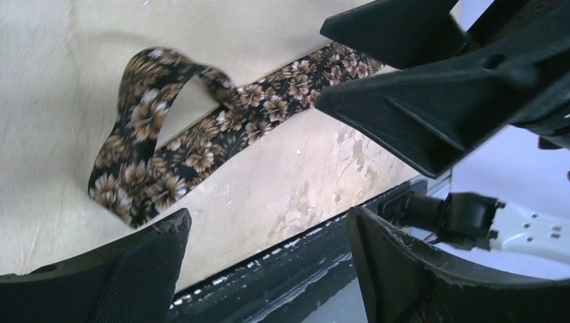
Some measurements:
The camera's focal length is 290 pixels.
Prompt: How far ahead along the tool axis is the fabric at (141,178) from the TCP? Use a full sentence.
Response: Looking down the gripper's axis, the fingertips are behind the fabric at (141,178) by 1.8 centimeters.

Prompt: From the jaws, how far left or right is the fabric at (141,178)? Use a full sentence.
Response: The horizontal offset in the image from the tool tip to the fabric at (141,178) is 7.2 centimeters left.

